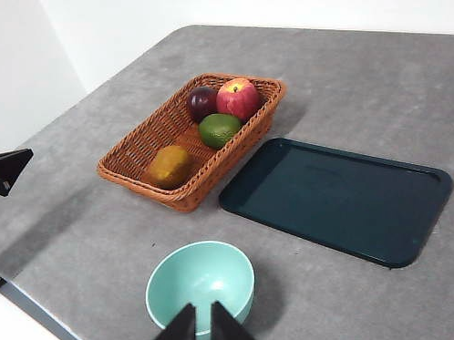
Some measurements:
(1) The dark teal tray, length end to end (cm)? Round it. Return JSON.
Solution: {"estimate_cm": 27}
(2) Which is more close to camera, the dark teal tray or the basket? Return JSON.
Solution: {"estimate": "dark teal tray"}
